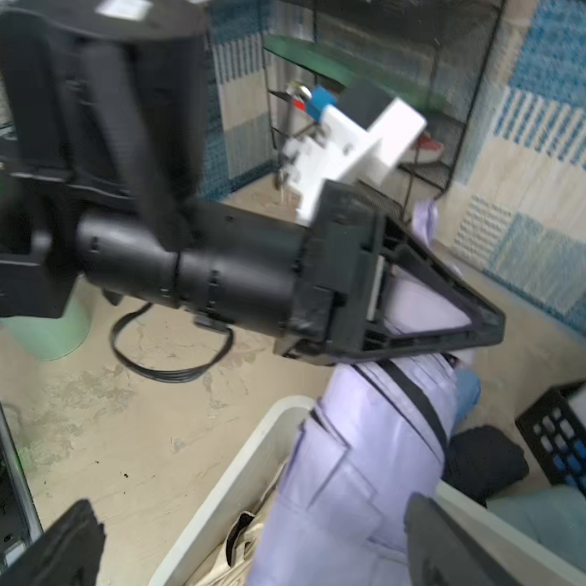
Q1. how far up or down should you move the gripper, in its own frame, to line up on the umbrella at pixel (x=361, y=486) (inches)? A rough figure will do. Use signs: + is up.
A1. -2

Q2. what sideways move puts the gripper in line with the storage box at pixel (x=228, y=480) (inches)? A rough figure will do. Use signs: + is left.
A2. 1

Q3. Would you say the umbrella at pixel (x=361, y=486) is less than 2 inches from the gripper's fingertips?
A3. No

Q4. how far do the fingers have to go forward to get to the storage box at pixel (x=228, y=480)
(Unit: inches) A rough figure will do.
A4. 6

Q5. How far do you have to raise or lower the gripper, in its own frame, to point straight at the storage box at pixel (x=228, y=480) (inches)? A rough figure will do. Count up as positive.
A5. -7

